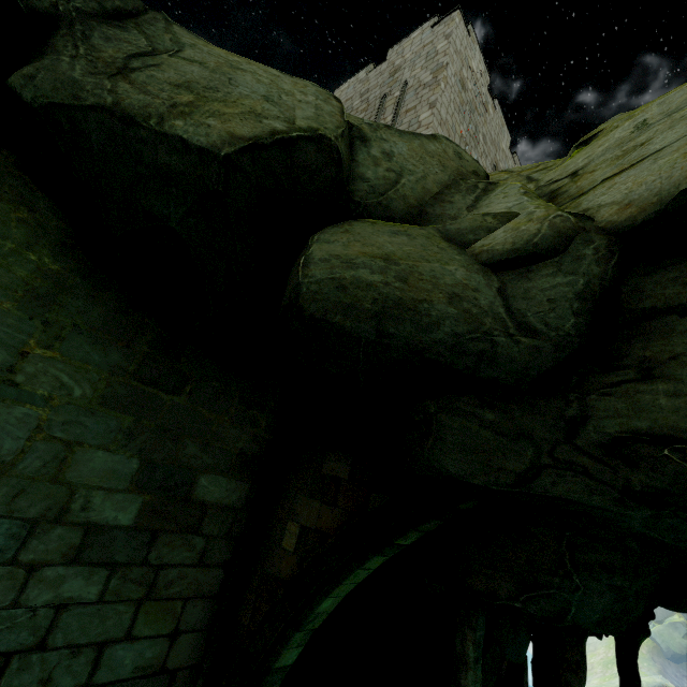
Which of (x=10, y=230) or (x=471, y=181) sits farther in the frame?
(x=471, y=181)

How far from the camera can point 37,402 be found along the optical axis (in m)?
3.98

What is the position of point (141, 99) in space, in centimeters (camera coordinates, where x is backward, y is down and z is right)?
(-340, -242, -200)

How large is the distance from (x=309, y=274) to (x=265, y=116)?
5.96 ft

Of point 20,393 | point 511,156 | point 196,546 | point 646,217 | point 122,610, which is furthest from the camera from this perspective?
point 511,156

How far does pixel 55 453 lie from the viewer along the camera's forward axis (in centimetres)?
407

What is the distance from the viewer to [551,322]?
3.60m

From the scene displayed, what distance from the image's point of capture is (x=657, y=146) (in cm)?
375

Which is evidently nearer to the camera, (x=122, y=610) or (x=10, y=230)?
(x=10, y=230)

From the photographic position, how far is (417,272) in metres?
3.70

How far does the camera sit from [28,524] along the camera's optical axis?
3854 millimetres

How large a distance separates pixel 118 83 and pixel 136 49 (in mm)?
601

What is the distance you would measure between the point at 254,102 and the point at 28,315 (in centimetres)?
355

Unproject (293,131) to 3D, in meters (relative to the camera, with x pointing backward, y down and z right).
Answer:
(-3.77, -2.32, -0.55)

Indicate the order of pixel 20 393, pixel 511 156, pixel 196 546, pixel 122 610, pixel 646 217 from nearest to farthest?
pixel 646 217 < pixel 20 393 < pixel 122 610 < pixel 196 546 < pixel 511 156

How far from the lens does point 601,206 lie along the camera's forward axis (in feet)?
12.5

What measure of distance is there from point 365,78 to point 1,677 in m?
20.0

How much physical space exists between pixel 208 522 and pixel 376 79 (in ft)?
56.4

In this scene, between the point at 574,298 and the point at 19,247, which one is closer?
the point at 574,298

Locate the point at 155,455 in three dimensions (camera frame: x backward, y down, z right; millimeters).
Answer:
(-4883, 1595, -2678)

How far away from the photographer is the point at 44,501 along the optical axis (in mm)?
3969

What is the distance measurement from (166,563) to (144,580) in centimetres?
31

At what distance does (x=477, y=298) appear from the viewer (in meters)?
3.72
